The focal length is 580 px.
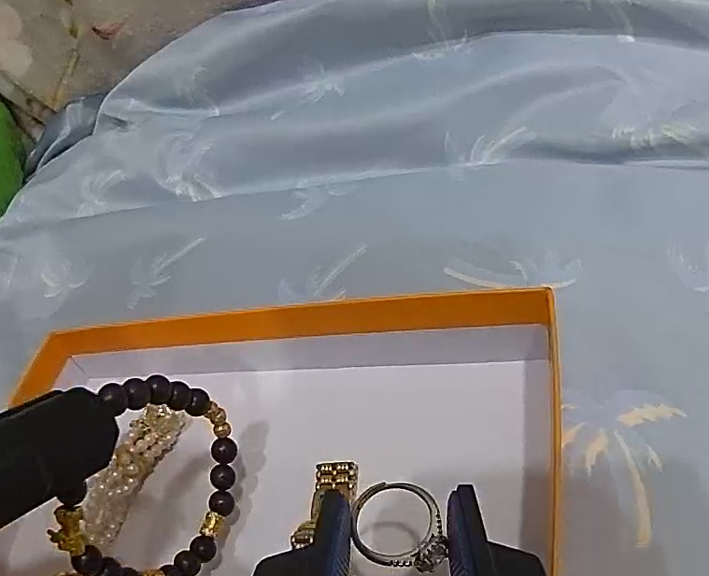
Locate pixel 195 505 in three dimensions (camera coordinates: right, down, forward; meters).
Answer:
(-0.054, 0.071, 0.178)

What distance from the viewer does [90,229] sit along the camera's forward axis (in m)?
0.347

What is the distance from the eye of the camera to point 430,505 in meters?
0.152

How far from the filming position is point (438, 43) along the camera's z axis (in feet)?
0.942

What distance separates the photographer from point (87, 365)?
23.6cm

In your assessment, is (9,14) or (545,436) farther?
(9,14)

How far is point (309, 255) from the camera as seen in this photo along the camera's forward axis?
25.9 cm

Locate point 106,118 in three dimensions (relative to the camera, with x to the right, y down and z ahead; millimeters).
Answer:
(-202, -143, 427)

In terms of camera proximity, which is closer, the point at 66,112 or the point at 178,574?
the point at 178,574

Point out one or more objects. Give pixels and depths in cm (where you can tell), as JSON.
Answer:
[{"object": "dark bead bracelet", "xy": [222, 477]}, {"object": "orange box", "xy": [304, 314], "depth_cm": 18.8}, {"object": "silver ring", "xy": [398, 528]}, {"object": "pearl bracelet", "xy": [146, 449]}, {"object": "gold watch", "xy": [333, 482]}]

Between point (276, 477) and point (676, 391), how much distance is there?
0.423ft

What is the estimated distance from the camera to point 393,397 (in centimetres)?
18.5

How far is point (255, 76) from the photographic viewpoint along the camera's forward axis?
1.141 feet

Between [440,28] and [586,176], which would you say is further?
[440,28]

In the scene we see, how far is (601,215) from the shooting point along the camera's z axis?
21.5 centimetres

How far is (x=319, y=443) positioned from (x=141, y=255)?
18.4 centimetres

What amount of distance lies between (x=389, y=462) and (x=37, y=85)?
0.509 m

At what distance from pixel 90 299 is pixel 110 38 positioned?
26.1cm
